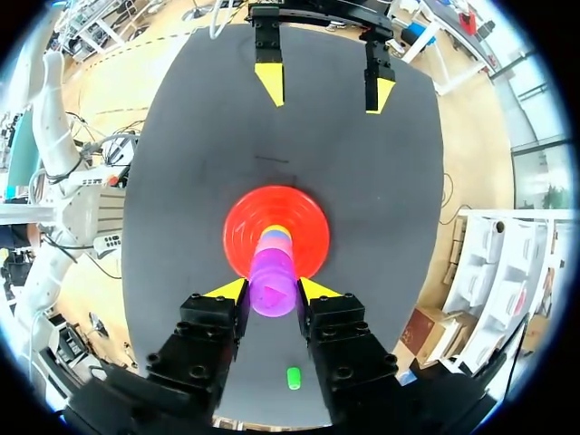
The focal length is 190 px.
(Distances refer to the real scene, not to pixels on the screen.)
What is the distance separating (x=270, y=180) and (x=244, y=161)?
5.5 cm

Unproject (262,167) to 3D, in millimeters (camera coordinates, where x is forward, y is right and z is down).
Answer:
(312, -28, -74)

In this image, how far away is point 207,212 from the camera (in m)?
0.314

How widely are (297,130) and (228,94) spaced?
0.497ft

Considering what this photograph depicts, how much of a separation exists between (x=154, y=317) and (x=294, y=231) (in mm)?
379

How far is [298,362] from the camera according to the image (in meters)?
0.323

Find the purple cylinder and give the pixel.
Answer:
(274, 285)

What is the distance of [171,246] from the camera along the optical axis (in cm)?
31.6

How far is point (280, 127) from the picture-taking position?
1.016 feet

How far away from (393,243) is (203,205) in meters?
0.354

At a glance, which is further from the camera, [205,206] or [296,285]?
[205,206]

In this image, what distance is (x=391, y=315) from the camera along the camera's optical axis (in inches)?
12.45

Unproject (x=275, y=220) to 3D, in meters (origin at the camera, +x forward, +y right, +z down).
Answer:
(0.292, -0.005, 0.014)

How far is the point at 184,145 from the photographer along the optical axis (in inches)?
12.23

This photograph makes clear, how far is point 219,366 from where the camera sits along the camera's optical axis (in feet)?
0.162

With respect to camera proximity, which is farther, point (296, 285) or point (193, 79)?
point (193, 79)

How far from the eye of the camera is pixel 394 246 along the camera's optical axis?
31.3 cm
